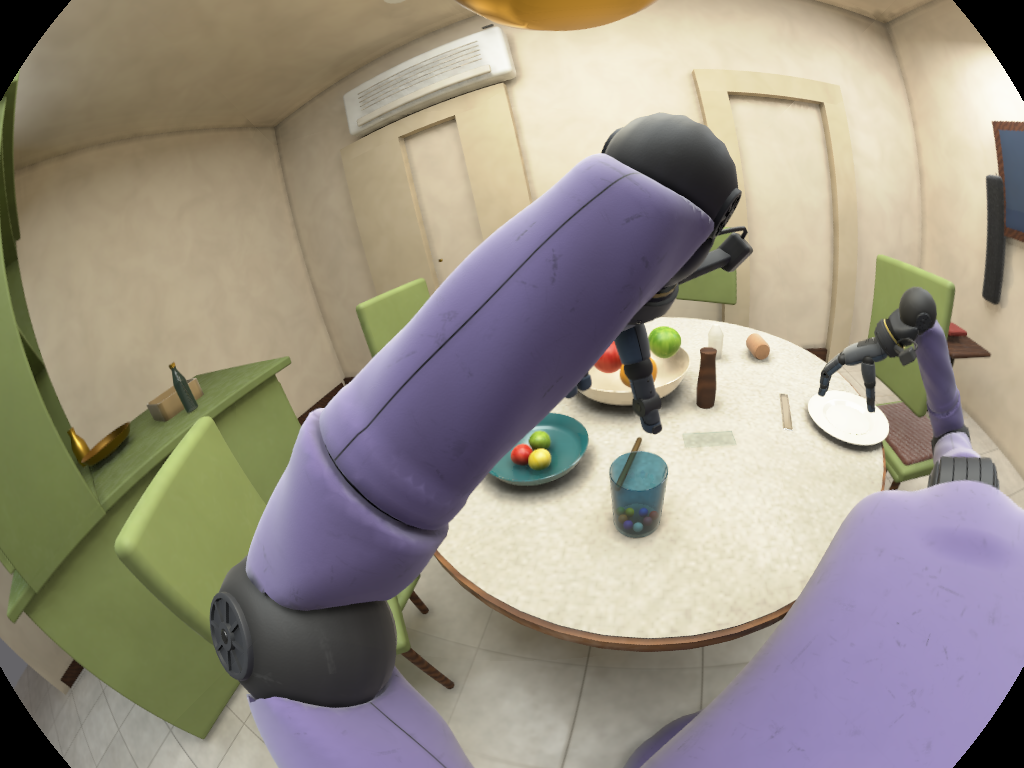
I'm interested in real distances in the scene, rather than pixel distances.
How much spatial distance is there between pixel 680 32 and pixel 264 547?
300.7 cm

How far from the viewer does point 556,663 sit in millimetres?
937

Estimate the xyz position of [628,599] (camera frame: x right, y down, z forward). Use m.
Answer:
(0.183, 0.339, 0.462)

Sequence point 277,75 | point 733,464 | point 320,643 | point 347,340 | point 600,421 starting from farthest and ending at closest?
point 347,340 → point 277,75 → point 600,421 → point 733,464 → point 320,643

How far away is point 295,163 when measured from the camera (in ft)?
8.266

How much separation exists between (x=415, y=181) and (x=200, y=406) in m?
2.223

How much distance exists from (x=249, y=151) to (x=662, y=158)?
3.893 m

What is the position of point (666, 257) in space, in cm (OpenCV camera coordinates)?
(6.0, -4.9, 12.1)

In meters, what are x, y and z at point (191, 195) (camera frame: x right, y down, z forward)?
(-2.613, -1.537, 1.719)

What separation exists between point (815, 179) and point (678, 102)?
3.725 feet

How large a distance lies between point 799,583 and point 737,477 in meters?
0.278

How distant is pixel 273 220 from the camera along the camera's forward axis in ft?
8.540

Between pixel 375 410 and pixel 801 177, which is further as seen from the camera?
pixel 801 177

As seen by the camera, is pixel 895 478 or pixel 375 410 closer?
pixel 375 410

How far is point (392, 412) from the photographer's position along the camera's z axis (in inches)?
4.24

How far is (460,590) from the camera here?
1.292 meters

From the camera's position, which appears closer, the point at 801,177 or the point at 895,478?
the point at 895,478

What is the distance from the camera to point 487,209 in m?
2.314

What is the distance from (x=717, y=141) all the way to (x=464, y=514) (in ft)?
2.426

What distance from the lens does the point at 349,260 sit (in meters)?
2.904

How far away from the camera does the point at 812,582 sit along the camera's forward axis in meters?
0.184

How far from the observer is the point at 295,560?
0.308 feet

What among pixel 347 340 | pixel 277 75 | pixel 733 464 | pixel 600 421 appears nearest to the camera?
pixel 733 464
